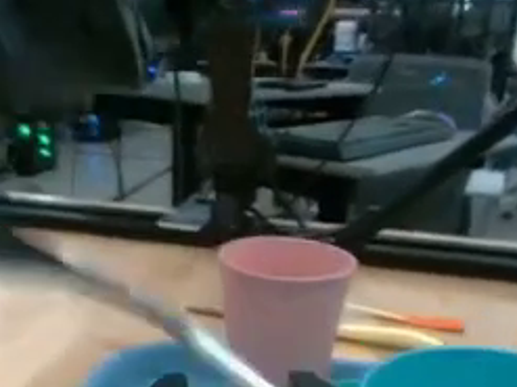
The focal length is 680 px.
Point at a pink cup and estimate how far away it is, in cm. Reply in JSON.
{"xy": [291, 329], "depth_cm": 38.2}
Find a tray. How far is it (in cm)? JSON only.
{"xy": [137, 365], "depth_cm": 46.5}
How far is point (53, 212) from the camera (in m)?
0.873
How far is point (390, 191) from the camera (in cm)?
98.2
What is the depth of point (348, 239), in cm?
75.0
